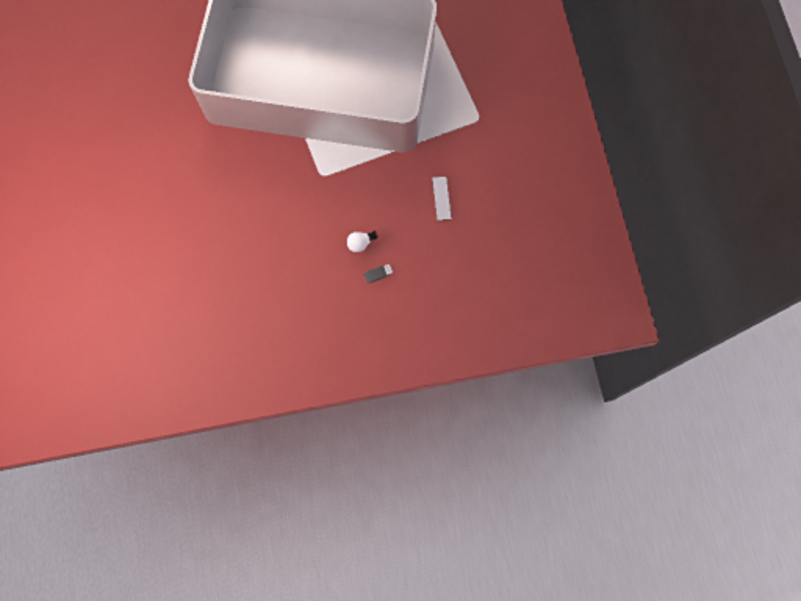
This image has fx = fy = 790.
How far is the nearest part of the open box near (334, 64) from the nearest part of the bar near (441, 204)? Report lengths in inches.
2.3 inches.

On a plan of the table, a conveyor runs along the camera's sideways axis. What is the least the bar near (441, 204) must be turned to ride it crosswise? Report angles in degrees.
5 degrees.

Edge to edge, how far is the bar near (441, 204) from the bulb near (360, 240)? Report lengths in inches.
3.7 inches.

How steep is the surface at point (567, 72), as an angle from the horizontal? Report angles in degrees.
0 degrees.

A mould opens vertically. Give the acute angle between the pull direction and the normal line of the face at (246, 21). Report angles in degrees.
0 degrees.

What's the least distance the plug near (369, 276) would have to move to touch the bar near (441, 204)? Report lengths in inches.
3.9 inches.

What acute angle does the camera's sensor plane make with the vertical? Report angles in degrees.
75 degrees.

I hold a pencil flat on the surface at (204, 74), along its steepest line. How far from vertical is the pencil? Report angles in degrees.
0 degrees.

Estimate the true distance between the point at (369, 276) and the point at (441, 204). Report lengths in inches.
6.1 inches.

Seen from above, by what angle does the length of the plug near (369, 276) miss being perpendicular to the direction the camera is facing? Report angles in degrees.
22 degrees.

